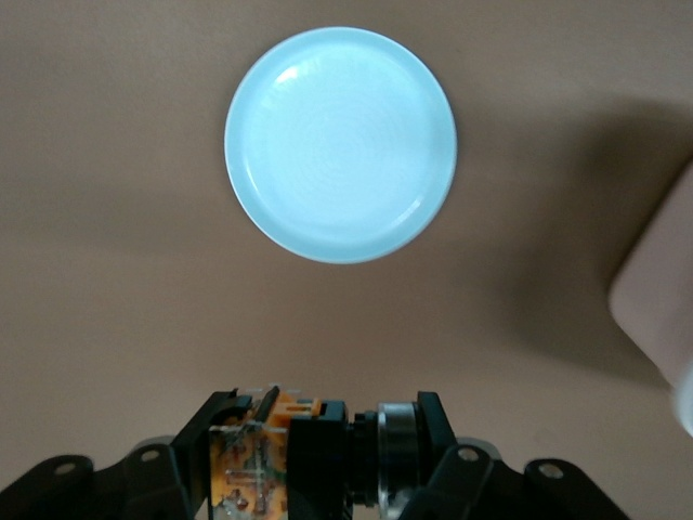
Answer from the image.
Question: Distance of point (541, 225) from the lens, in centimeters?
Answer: 38.3

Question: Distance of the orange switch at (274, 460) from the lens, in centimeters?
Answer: 12.2

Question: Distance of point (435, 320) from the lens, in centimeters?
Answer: 42.3

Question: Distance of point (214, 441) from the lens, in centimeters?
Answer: 12.6

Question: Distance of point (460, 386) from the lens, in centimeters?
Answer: 45.6

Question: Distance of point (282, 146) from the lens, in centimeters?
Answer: 34.8

